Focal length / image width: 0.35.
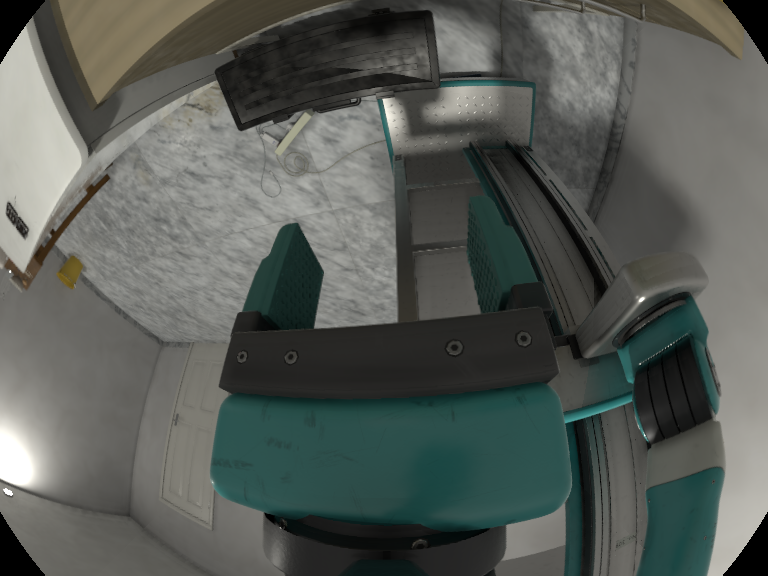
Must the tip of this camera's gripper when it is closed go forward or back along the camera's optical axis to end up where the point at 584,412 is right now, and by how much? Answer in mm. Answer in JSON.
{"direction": "forward", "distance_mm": 131}

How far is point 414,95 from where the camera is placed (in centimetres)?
70.8

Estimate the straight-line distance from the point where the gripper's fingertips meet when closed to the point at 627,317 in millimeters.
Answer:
283

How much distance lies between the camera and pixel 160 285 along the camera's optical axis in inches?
70.15

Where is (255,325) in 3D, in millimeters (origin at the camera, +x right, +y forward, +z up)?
(-45, 86, -13)

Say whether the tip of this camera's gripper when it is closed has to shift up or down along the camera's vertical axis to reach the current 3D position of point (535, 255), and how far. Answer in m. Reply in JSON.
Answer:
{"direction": "up", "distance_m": 0.039}

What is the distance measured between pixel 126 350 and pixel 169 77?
3.54 metres

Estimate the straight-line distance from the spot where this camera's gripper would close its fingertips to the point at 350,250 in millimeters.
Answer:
1391

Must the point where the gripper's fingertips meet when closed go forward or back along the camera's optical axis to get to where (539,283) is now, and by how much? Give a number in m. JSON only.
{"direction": "back", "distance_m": 0.056}

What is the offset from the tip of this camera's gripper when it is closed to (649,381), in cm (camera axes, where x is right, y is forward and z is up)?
(29.6, 5.2, -12.9)

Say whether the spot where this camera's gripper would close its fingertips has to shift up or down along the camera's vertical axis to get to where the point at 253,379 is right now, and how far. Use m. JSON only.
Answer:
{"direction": "down", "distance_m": 0.051}

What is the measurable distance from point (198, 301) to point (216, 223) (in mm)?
1061

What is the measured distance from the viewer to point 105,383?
1758mm

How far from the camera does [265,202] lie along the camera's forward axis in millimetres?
1212

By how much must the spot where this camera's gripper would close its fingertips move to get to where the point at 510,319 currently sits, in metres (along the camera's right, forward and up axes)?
(0.031, -0.066, -0.033)

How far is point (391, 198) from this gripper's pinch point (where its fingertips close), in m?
1.15

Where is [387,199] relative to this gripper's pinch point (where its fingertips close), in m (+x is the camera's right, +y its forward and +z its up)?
(0.015, 1.088, 0.393)

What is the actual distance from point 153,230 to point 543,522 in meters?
3.38

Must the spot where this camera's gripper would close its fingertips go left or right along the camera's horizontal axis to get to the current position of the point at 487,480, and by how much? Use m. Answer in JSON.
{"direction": "right", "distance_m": 0.019}

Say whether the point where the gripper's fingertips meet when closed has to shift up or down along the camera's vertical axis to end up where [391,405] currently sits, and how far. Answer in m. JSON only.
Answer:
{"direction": "down", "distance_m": 0.051}
